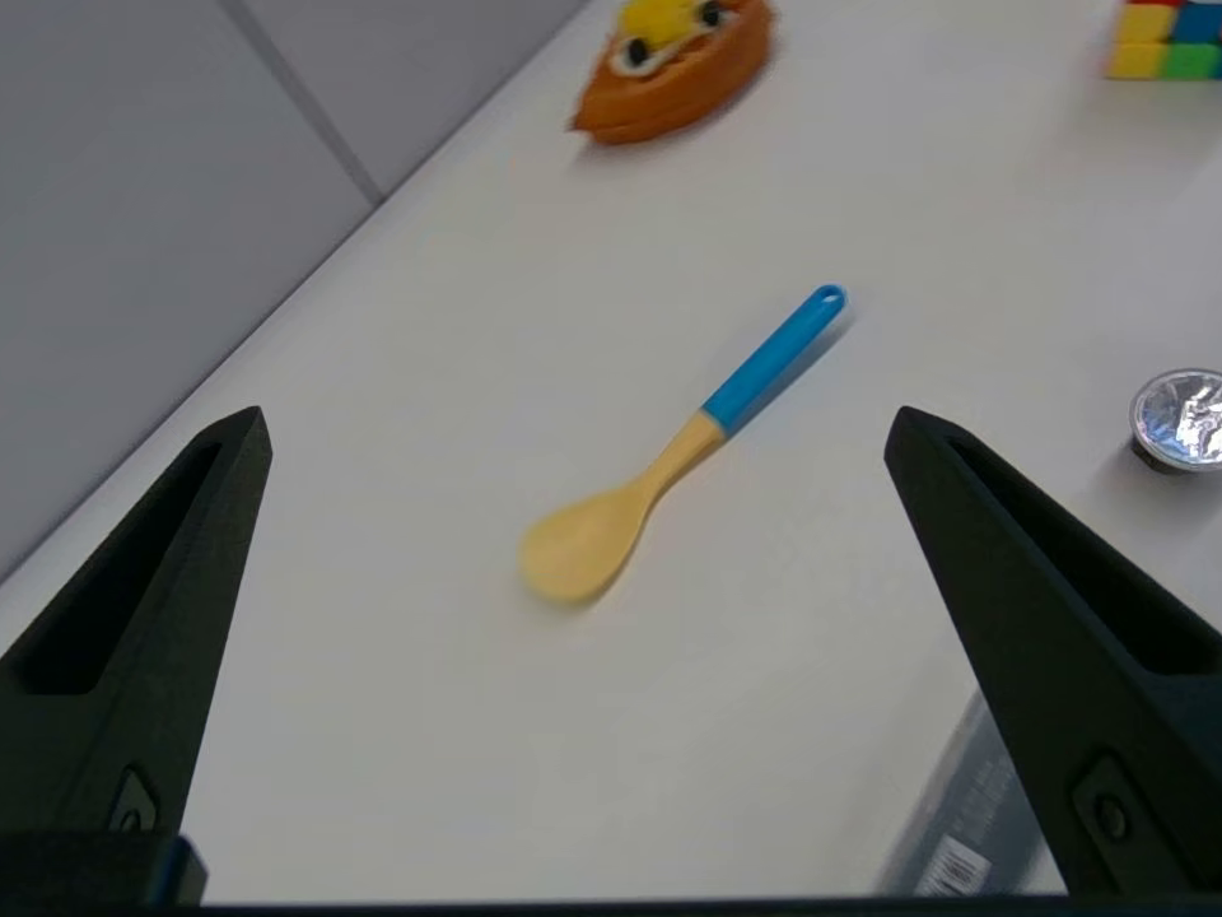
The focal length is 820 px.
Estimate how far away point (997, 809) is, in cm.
25.8
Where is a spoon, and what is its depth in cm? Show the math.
Location: (674, 447)
Endpoints: (531, 591), (844, 330)
Size in the image = sqrt((844 - 531)**2 + (591 - 330)**2) = 408 px
True size ~ 17.7 cm
Distance = focal length * true size / size in the image = 820 * 17.7 / 408 = 35.6 cm
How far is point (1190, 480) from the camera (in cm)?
28.8
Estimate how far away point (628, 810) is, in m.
0.31
